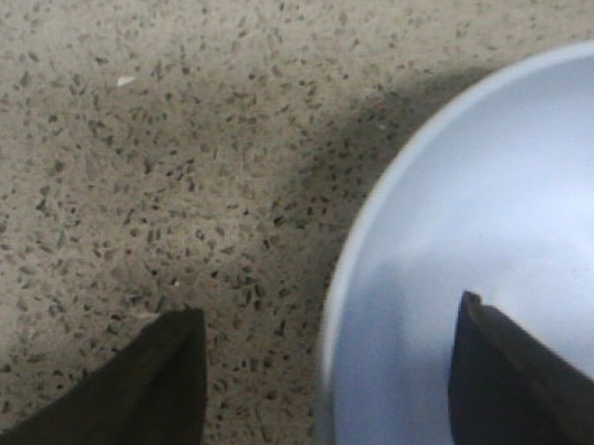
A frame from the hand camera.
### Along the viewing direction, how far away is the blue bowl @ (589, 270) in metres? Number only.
0.170

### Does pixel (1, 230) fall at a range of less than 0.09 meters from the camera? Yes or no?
no

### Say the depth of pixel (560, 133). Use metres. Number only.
0.145

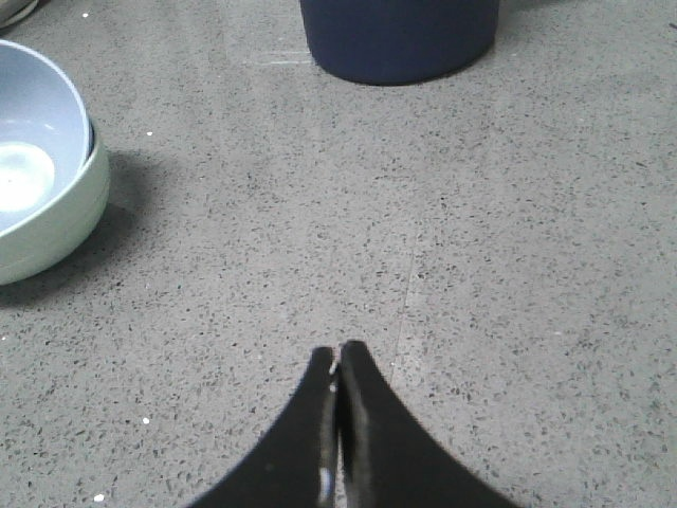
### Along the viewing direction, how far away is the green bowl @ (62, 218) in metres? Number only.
0.279

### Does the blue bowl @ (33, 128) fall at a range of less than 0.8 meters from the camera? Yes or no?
yes

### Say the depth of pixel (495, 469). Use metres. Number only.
0.207

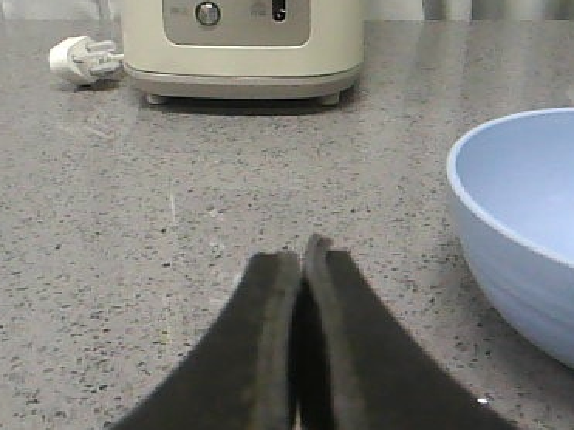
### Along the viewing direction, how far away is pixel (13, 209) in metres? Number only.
0.348

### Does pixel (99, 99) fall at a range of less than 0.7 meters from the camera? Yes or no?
yes

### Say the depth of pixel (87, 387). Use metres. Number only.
0.244

